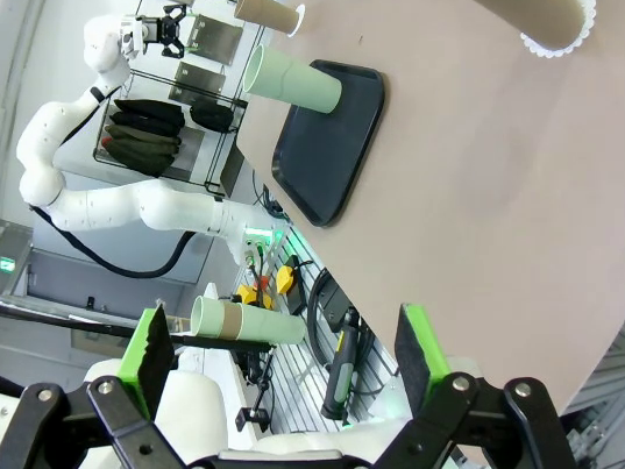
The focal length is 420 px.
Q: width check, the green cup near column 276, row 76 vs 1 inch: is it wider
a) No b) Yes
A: b
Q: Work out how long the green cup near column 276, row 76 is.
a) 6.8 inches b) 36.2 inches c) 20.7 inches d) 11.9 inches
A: a
